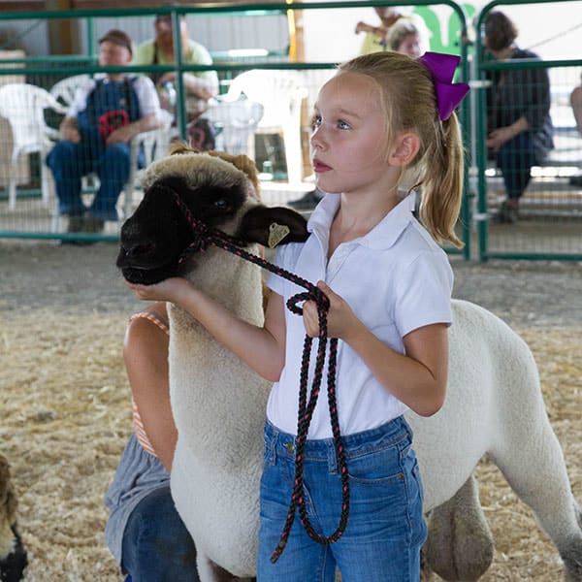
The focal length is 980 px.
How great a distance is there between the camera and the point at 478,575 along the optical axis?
8.79ft

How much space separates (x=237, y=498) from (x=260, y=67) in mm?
5494

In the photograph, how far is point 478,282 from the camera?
6.51 metres

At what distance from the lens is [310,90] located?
7.18 m

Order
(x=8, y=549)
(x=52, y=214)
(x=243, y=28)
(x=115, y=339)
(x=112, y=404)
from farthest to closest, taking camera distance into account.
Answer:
(x=243, y=28), (x=52, y=214), (x=115, y=339), (x=112, y=404), (x=8, y=549)

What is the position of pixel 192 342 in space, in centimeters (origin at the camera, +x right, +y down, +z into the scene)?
(-19, 10, 187)

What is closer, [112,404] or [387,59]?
[387,59]

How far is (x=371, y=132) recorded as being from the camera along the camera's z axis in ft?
5.35

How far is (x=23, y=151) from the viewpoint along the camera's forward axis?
9.54 metres

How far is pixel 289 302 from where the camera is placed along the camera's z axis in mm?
1526

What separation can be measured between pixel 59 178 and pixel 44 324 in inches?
102

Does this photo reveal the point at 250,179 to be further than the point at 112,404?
No

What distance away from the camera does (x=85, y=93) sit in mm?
8250

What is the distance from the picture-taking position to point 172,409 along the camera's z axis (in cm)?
200

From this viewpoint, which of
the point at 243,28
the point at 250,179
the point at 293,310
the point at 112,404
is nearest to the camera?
the point at 293,310

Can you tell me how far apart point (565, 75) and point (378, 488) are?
21.5 feet

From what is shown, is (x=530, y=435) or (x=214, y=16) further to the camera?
(x=214, y=16)

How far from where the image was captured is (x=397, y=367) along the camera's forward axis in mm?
1538

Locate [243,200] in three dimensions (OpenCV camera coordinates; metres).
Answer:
(-0.09, -0.17, 1.84)

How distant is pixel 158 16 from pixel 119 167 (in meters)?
1.84

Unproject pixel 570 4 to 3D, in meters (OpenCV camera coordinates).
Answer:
(3.12, -3.19, 10.87)

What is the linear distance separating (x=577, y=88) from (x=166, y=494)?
5.19 metres

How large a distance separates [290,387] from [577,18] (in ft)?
33.8
